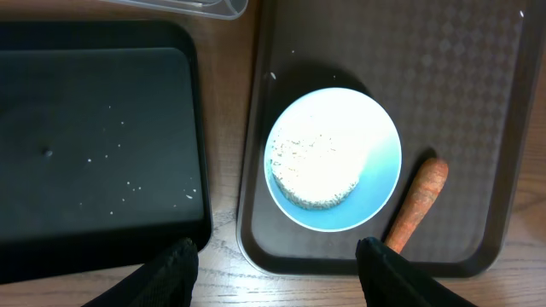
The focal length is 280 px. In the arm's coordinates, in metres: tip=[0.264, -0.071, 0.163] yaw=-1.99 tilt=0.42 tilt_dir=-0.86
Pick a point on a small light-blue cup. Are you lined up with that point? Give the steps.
Small light-blue cup: at (338, 218)
Going straight down, the gripper lands at: (239, 175)
Offset right in the picture ≈ 0.091 m
Offset up in the picture ≈ -0.039 m
Picture right, in the arm's axes = (cos(yaw), sin(yaw)) = (cos(-1.99), sin(-1.99)) = (-0.407, -0.913)
Picture up, in the arm's axes = (-sin(yaw), cos(yaw)) = (0.913, -0.407)
Move = offset right × picture right + offset up × picture up = 0.091 × (-0.407, -0.913) + (-0.039) × (0.913, -0.407) = (-0.073, -0.067) m
Goal = tip + move = (0.264, -0.071) + (-0.073, -0.067) = (0.191, -0.138) m
Distance to move = √((-0.073)² + (-0.067)²) = 0.099 m
Lined up (within 0.02 m)? 0.099 ≥ 0.02, so no
